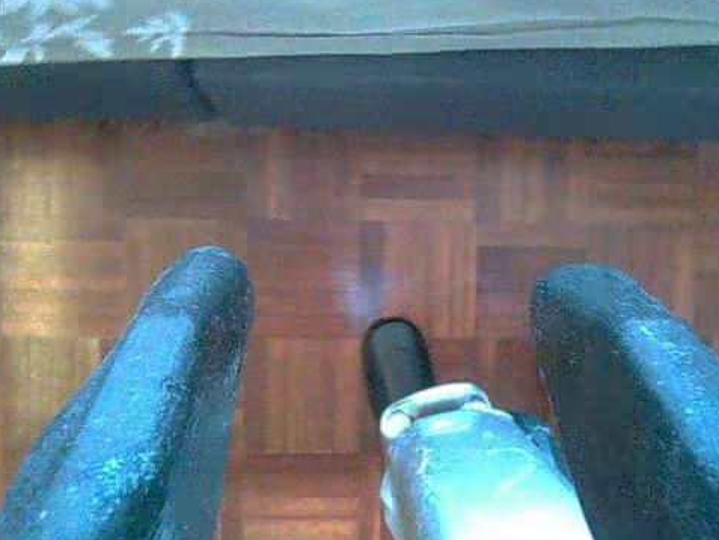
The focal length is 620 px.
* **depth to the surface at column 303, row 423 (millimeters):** 694
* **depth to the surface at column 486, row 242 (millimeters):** 694
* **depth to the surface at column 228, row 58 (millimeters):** 384
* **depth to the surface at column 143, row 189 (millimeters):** 672
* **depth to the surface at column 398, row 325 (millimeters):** 672
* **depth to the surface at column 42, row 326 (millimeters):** 673
